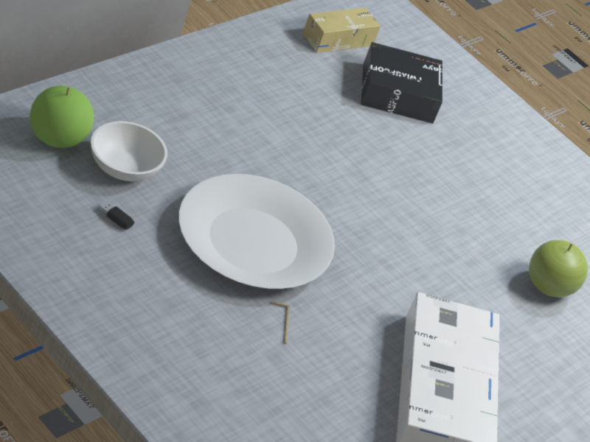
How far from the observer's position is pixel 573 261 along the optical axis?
1851 millimetres

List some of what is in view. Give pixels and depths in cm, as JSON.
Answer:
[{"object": "bowl", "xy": [128, 150], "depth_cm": 186.5}]

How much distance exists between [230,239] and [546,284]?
14.05 inches

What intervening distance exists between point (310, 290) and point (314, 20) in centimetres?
44.5

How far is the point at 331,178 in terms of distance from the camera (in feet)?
6.338

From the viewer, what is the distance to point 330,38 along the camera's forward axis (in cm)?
209.0

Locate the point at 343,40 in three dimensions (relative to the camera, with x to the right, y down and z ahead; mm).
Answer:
(61, -229, 2105)

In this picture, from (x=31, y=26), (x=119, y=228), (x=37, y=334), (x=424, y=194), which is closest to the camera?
(x=37, y=334)

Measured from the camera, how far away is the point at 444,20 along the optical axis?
340.4 centimetres

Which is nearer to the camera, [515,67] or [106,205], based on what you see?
[106,205]

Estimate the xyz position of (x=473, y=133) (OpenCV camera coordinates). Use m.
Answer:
(0.222, -0.108, 2.068)

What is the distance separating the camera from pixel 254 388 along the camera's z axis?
1.667m

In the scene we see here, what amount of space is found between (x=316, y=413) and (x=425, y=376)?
11.8cm

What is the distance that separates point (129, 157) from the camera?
6.094ft

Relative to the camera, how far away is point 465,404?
65.94 inches

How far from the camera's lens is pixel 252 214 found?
72.66 inches

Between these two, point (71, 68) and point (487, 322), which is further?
point (71, 68)

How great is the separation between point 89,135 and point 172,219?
149 mm
